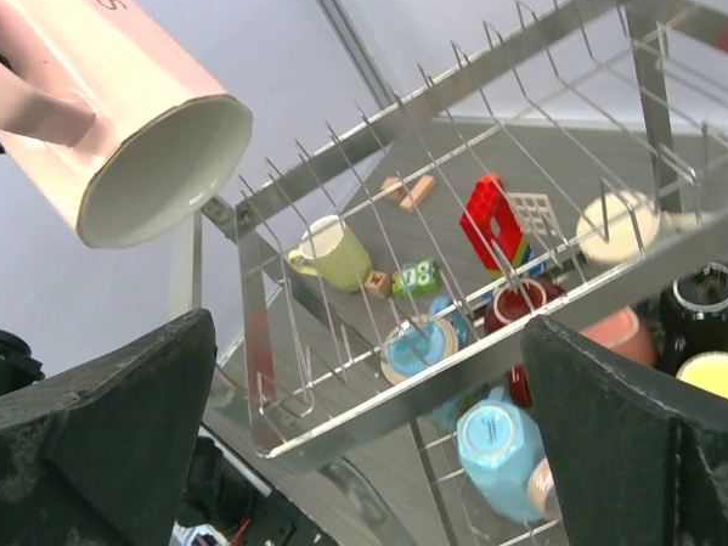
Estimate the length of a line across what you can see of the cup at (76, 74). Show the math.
Real size ≈ 6.9 cm
Opposite edges: (3, 148), (141, 10)
Size in the image = √((141 − 3)² + (148 − 10)²) = 195 px
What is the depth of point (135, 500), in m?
0.101
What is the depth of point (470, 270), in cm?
77.3
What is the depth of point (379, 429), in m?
0.277
